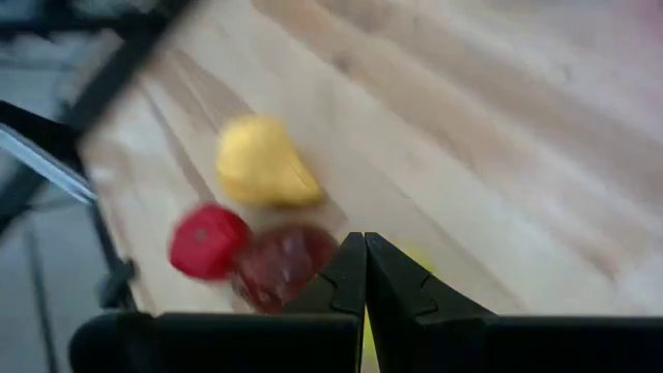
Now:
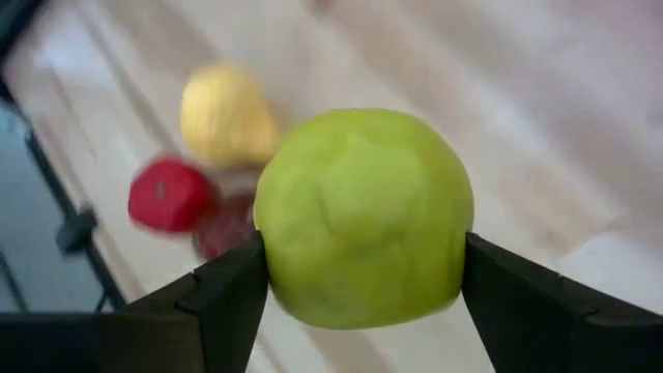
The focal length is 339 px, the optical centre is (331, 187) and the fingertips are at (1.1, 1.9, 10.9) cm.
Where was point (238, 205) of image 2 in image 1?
[274, 238]
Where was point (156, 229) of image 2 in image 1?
[195, 273]
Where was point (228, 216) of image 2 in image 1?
[264, 248]
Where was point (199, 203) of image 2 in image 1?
[235, 242]
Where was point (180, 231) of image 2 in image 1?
[219, 274]
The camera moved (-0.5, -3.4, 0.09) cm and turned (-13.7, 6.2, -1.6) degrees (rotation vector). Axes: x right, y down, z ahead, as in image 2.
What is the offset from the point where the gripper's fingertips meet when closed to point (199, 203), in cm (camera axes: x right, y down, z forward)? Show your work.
Match in image 1: (235, 242)
Lens distortion: small
With the camera's turn undone = (235, 242) rotated by (13.7, -6.2, 1.6) degrees = (195, 158)
Shift in y = 158 − 203 = -45 px
Pixels from centre = 158 − 187 = -29 px
Depth = (focal length × move down − pixels from centre × move ahead) / shift = (339 × (-3.4) − (-29) × 0.09) / (-45) = (-1152.6 − (-2.61)) / (-45) = -1149.99 / (-45) = 25.6 cm
Right of the camera = (x − centre x) × depth / focal length = (199 − 331) × 25.6 / 339 = -10.0 cm
Down from the camera = (y − centre y) × depth / focal length = (203 − 187) × 25.6 / 339 = 1.2 cm
From the fingertips = (right, down, depth) − fingertips = (-10.0, 1.2, 25.6) − (1.1, 1.9, 10.9) = (-11.1, -0.7, 14.7) cm
Would the fingertips close on that exact spot? no
